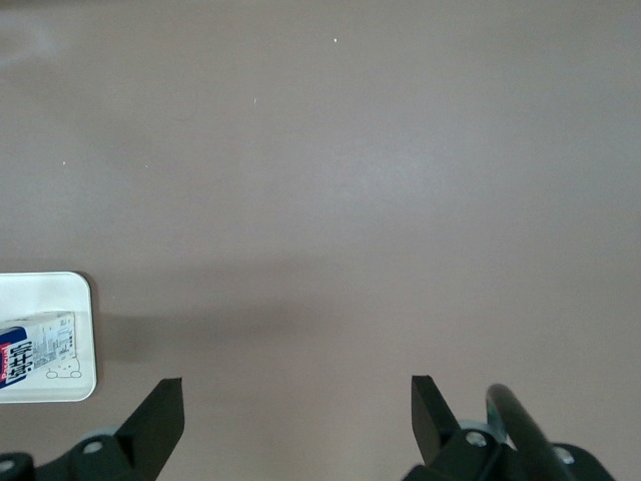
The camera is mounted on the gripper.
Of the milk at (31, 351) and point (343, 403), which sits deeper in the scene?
Point (343, 403)

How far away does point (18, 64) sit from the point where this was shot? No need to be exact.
61 cm

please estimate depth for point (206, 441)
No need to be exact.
66 cm

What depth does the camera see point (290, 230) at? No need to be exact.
63 cm

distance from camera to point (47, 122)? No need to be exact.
62 cm

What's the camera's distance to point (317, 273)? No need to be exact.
63 cm

